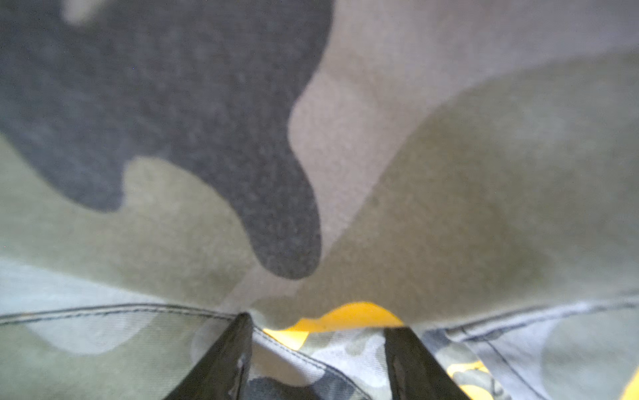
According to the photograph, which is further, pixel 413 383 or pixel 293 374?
pixel 293 374

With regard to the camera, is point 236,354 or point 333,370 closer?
point 236,354

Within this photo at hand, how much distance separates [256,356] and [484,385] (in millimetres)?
104

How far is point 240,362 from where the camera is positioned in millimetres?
81

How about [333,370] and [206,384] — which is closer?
[206,384]

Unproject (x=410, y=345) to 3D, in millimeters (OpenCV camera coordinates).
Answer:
(30, 45, 74)

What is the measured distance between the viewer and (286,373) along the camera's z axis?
0.317 feet

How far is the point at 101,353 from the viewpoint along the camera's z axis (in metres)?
0.079

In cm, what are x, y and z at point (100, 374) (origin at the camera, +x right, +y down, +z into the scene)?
(-7.8, 5.9, 8.0)

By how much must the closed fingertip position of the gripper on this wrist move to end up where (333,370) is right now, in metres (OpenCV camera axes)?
(0.007, 0.021, 0.006)

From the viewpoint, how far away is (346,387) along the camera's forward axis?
0.101 m

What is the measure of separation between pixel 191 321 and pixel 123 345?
0.023 meters

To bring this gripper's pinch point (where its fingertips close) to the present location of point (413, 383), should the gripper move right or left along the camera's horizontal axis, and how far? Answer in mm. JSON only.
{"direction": "right", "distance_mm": 30}

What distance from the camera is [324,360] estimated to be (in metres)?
0.098

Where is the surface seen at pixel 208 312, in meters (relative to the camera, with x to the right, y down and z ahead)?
(-0.042, 0.041, 0.085)

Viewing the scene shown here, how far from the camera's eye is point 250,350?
9.3cm

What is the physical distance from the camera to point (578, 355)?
6.7 cm

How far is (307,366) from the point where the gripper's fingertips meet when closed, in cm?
1.9

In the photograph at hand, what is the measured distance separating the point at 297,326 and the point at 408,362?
1.58 inches

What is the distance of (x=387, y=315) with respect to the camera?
0.250ft

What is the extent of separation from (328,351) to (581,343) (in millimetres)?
83

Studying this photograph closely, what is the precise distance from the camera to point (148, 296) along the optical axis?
7.8 centimetres

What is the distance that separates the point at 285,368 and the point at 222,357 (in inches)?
1.55

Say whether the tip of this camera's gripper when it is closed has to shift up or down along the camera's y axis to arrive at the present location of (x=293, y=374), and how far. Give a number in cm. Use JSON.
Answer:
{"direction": "down", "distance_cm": 2.0}

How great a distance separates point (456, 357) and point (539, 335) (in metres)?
0.036
